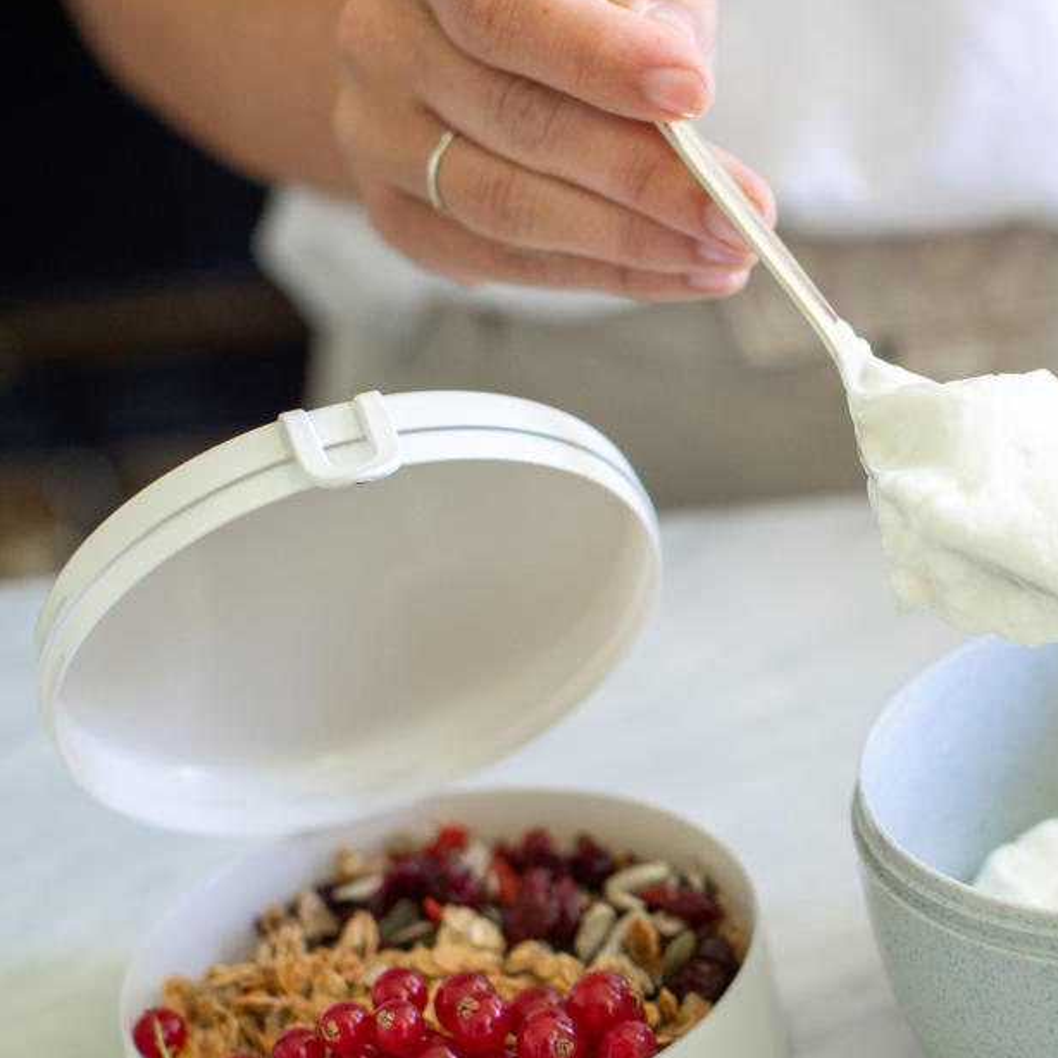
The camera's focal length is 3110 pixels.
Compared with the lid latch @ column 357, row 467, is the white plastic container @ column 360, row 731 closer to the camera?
No
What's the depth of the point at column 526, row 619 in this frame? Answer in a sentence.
Relative to the camera, the point at column 526, row 619 sits at a depth of 681 mm.
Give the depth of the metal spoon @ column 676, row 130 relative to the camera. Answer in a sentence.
Looking through the camera, the metal spoon @ column 676, row 130 is about 619 mm away.
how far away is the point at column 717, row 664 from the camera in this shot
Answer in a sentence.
The point at column 717, row 664 lies at roughly 815 mm from the camera.
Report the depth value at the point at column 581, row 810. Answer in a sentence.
From the viewpoint of this photo, the point at column 581, row 810 is 679 mm away.
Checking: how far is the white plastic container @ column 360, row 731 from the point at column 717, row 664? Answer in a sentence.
The real-world distance between the white plastic container @ column 360, row 731 and the point at column 717, row 664 is approximately 153 mm.
